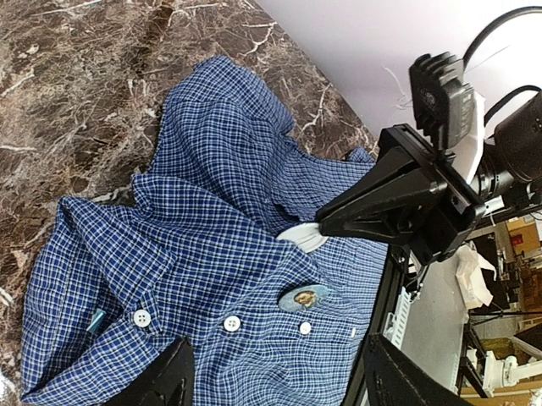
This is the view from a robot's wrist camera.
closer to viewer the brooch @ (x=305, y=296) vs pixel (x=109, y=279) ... pixel (x=109, y=279)
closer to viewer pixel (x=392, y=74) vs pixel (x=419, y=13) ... pixel (x=419, y=13)
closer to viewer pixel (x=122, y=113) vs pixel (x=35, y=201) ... pixel (x=35, y=201)
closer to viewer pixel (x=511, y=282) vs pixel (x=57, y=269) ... pixel (x=57, y=269)
